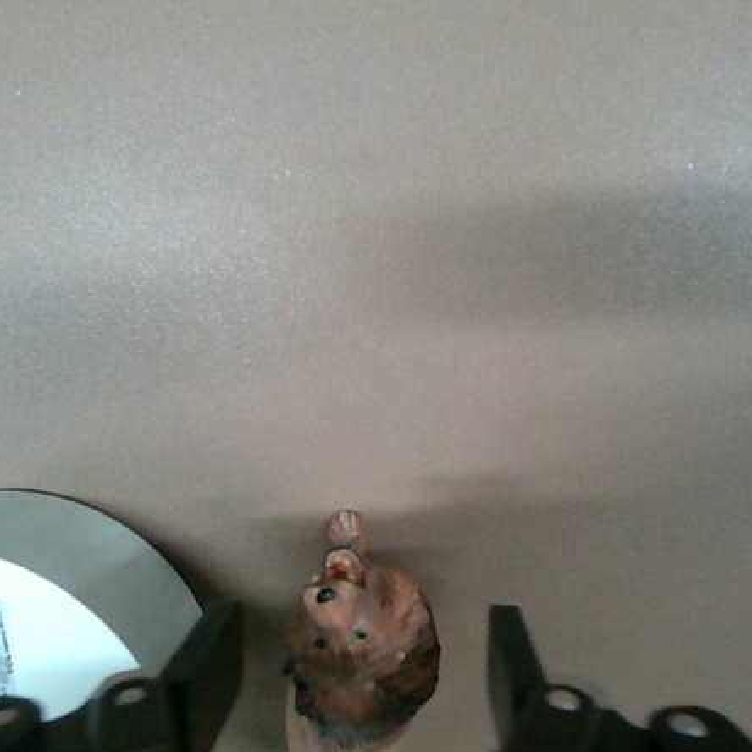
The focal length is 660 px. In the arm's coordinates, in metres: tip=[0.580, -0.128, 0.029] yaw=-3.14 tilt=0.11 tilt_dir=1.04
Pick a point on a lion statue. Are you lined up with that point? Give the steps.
Lion statue: at (361, 654)
Where the gripper would land: (363, 661)
Error right in the picture: about 0.005 m
Error up in the picture: about 0.026 m
Picture right, in the arm's axes = (cos(yaw), sin(yaw)) = (cos(-3.14), sin(-3.14)) = (-1.000, -0.002)
Picture up, in the arm's axes = (-sin(yaw), cos(yaw)) = (0.002, -1.000)
Move = error right * picture right + error up * picture up = 0.005 * (-1.000, -0.002) + 0.026 * (0.002, -1.000) = (-0.005, -0.026) m
Target = tip + move = (0.580, -0.128) + (-0.005, -0.026) = (0.575, -0.154) m
Length of the move = sqrt((-0.005)^2 + (-0.026)^2) = 0.026 m
Lined up (within 0.02 m)? 0.026 >= 0.02, so no
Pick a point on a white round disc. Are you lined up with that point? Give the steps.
White round disc: at (11, 593)
Where the gripper would land: (363, 661)
Error right in the picture: about -0.087 m
Error up in the picture: about 0.019 m
Picture right, in the arm's axes = (cos(yaw), sin(yaw)) = (cos(-3.14), sin(-3.14)) = (-1.000, -0.002)
Picture up, in the arm's axes = (-sin(yaw), cos(yaw)) = (0.002, -1.000)
Move = error right * picture right + error up * picture up = -0.087 * (-1.000, -0.002) + 0.019 * (0.002, -1.000) = (0.087, -0.019) m
Target = tip + move = (0.580, -0.128) + (0.087, -0.019) = (0.667, -0.147) m
Length of the move = sqrt(0.087^2 + (-0.019)^2) = 0.089 m
Lined up (within 0.02 m)? 0.089 >= 0.02, so no
